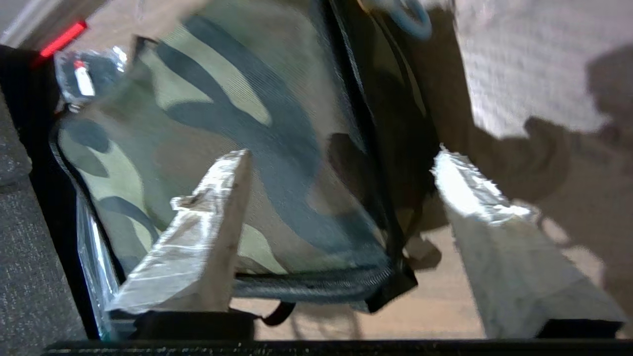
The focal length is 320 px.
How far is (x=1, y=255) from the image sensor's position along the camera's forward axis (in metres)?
0.55

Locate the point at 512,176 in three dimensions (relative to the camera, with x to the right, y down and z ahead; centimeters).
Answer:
(18.2, -0.2, 29.6)

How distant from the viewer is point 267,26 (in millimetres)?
169

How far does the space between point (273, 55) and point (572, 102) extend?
25.2cm

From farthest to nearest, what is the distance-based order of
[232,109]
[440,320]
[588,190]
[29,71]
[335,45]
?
[29,71]
[440,320]
[588,190]
[232,109]
[335,45]

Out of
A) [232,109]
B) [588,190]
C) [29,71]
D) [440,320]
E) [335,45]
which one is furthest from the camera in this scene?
[29,71]

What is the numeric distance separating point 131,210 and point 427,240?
0.30m

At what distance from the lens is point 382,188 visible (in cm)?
17.5

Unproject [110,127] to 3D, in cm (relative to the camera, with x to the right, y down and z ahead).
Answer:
(-17.3, -4.2, 26.2)

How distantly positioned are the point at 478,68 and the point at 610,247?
0.630 ft

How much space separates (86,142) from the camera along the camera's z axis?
0.29 meters

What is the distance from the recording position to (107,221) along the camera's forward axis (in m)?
0.32

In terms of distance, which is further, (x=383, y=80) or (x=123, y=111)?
(x=123, y=111)

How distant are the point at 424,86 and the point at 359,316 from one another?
0.30 meters

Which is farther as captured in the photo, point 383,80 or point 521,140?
point 521,140

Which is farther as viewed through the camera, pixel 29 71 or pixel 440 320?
pixel 29 71

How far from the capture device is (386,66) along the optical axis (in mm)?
195

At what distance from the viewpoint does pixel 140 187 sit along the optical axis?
0.28 meters

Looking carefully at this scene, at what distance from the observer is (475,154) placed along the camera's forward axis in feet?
1.00

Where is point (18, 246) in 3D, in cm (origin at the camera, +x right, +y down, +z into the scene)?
(-54.7, 12.4, 57.1)

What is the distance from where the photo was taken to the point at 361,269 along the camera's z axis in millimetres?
195

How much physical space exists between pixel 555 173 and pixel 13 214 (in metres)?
0.82

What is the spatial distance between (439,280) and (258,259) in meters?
0.22
